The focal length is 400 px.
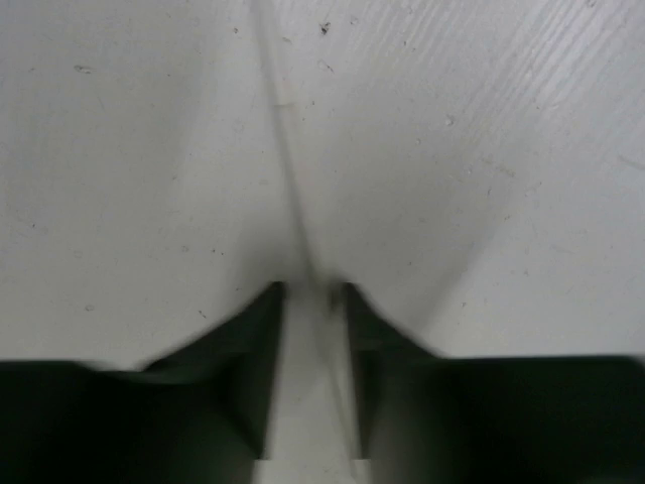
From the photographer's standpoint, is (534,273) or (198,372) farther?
(534,273)

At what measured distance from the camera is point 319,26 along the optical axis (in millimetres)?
110

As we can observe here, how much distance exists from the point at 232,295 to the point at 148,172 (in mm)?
53

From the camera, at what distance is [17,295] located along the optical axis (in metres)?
0.154

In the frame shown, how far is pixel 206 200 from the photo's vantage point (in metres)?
0.134

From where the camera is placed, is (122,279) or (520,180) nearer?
(520,180)

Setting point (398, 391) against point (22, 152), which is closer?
point (398, 391)

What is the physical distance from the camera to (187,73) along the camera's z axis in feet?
0.381

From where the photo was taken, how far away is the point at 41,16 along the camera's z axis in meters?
0.111

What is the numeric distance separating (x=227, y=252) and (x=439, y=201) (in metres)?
0.076

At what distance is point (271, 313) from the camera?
0.116 meters

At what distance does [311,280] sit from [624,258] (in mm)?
111

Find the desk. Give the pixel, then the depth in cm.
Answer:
(504, 151), 12.3 cm

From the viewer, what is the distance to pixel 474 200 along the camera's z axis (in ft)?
0.428

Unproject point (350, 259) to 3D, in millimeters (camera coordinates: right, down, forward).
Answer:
(9, 4, 142)

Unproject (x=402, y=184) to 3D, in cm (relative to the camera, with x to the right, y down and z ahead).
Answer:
(2.5, -2.1, 12.9)

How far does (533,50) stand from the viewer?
0.110 m

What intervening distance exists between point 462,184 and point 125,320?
0.452 ft

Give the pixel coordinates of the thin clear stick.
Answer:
(287, 151)
